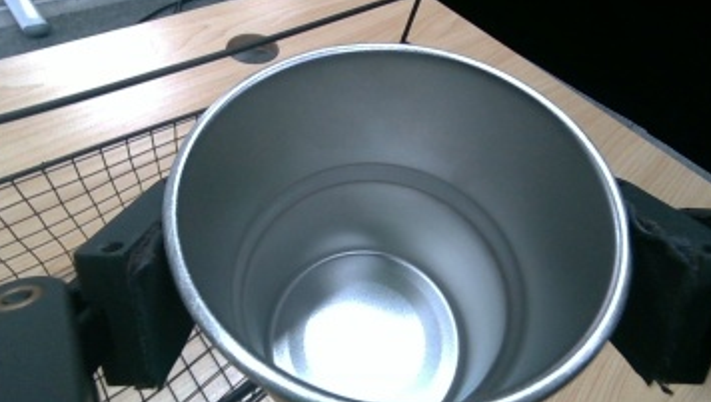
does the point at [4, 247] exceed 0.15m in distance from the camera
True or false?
True.
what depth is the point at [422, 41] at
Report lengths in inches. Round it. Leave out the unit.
19
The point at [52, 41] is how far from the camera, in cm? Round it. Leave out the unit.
126
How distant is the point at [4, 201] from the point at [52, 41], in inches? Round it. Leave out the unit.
50
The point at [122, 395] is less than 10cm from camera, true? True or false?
False.
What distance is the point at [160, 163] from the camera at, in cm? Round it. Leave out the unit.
32
